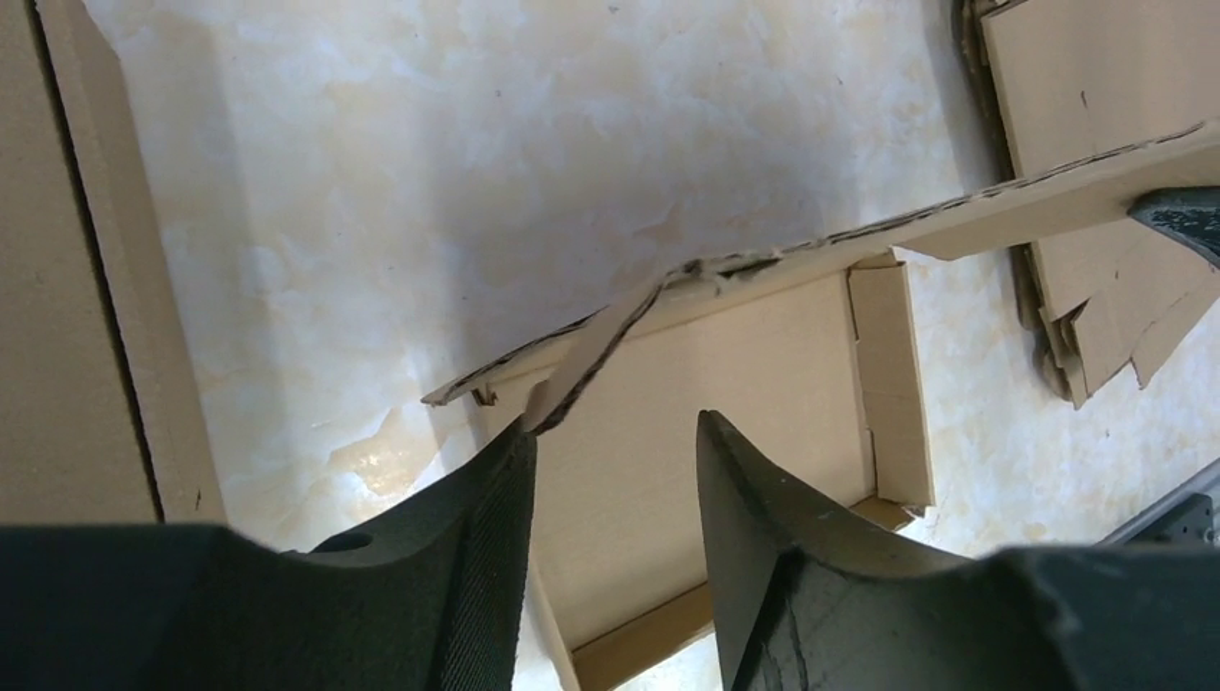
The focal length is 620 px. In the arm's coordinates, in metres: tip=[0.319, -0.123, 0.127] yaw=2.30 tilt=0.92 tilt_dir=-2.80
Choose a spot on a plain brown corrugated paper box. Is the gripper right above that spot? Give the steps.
Plain brown corrugated paper box: at (104, 438)
Spot straight below the gripper: (497, 383)
Error right in the picture ≈ -0.111 m
Error up in the picture ≈ -0.003 m
Picture right, in the arm's axes = (cos(yaw), sin(yaw)) = (cos(2.30), sin(2.30)) = (-0.666, 0.746)
Picture up, in the arm's axes = (-sin(yaw), cos(yaw)) = (-0.746, -0.666)
Move = error right × picture right + error up × picture up = -0.111 × (-0.666, 0.746) + (-0.003) × (-0.746, -0.666) = (0.076, -0.081) m
Target = tip + move = (0.319, -0.123) + (0.076, -0.081) = (0.395, -0.204) m
Distance to move = √(0.076² + (-0.081)²) = 0.111 m
Lined up (within 0.02 m)? 0.111 ≥ 0.02, so no
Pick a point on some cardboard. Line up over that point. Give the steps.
Cardboard: at (1104, 64)
Spot straight below the gripper: (497, 383)
Error right in the picture ≈ 0.357 m
Error up in the picture ≈ 0.180 m
Picture right, in the arm's axes = (cos(yaw), sin(yaw)) = (cos(2.30), sin(2.30)) = (-0.666, 0.746)
Picture up, in the arm's axes = (-sin(yaw), cos(yaw)) = (-0.746, -0.666)
Move = error right × picture right + error up × picture up = 0.357 × (-0.666, 0.746) + 0.180 × (-0.746, -0.666) = (-0.372, 0.146) m
Target = tip + move = (0.319, -0.123) + (-0.372, 0.146) = (-0.053, 0.023) m
Distance to move = √((-0.372)² + 0.146²) = 0.400 m
Already lined up (within 0.02 m)? 0.400 ≥ 0.02, so no
